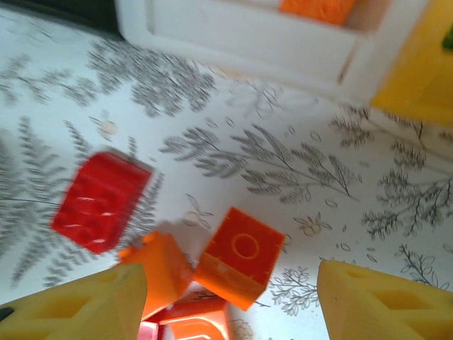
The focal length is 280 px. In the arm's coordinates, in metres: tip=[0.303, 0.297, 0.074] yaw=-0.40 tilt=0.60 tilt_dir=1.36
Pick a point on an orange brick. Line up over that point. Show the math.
Orange brick: at (240, 256)
Spot straight below the gripper: (239, 260)
Gap right in the picture: about 0.001 m
Gap up in the picture: about 0.001 m
Picture right, in the arm's axes = (cos(yaw), sin(yaw)) = (cos(-0.40), sin(-0.40)) = (0.921, -0.389)
Picture up, in the arm's axes = (-sin(yaw), cos(yaw)) = (0.389, 0.921)
Move = gap right * picture right + gap up * picture up = 0.001 * (0.921, -0.389) + 0.001 * (0.389, 0.921) = (0.001, 0.001) m
Goal = tip + move = (0.303, 0.297) + (0.001, 0.001) = (0.304, 0.298) m
Length of the move = sqrt(0.001^2 + 0.001^2) = 0.001 m
Lined up already (within 0.02 m)? 0.001 < 0.02, so yes
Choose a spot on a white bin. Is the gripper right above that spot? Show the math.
White bin: at (240, 39)
Spot straight below the gripper: (239, 260)
Gap right in the picture: about 0.004 m
Gap up in the picture: about 0.095 m
Picture right, in the arm's axes = (cos(yaw), sin(yaw)) = (cos(-0.40), sin(-0.40)) = (0.921, -0.389)
Picture up, in the arm's axes = (-sin(yaw), cos(yaw)) = (0.389, 0.921)
Move = gap right * picture right + gap up * picture up = 0.004 * (0.921, -0.389) + 0.095 * (0.389, 0.921) = (0.041, 0.086) m
Goal = tip + move = (0.303, 0.297) + (0.041, 0.086) = (0.344, 0.383) m
Length of the move = sqrt(0.041^2 + 0.086^2) = 0.095 m
Lined up (within 0.02 m)? 0.095 >= 0.02, so no
